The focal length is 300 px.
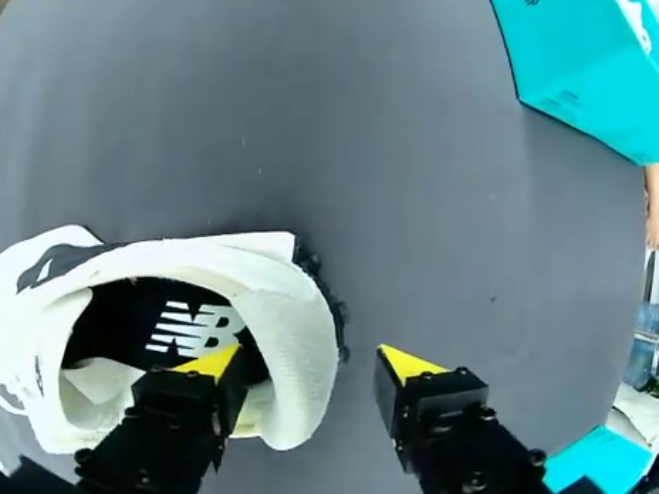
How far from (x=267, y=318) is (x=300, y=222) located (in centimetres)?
9.7

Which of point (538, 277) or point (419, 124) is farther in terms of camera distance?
point (538, 277)

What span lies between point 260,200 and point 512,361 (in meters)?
0.241

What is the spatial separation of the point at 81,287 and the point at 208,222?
0.097 m

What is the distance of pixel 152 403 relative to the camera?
6.4 centimetres

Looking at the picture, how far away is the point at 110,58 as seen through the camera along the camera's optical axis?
152 millimetres

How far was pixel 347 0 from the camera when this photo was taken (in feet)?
0.584

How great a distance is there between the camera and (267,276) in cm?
10.2

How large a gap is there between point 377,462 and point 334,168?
23.0cm

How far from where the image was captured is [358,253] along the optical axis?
0.187 m

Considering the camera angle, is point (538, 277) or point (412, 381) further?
point (538, 277)

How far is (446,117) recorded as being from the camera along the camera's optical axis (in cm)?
19.3

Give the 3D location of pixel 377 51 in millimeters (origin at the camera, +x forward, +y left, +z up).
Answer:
(183, -37, 142)

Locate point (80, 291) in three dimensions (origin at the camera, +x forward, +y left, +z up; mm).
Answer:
(84, 95, -18)

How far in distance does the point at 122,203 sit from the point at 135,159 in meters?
0.031

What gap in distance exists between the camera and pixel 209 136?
0.557 ft

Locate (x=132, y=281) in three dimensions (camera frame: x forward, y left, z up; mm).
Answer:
(130, 102, -19)

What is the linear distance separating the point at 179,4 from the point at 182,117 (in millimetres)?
113

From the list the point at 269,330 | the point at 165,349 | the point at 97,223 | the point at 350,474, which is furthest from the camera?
the point at 350,474

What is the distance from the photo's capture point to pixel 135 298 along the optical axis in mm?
131

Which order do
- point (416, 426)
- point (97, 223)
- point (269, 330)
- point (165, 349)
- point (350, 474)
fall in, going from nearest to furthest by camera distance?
point (416, 426) → point (269, 330) → point (165, 349) → point (97, 223) → point (350, 474)

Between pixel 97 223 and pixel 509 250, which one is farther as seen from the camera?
pixel 509 250

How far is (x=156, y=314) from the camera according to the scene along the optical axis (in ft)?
0.433
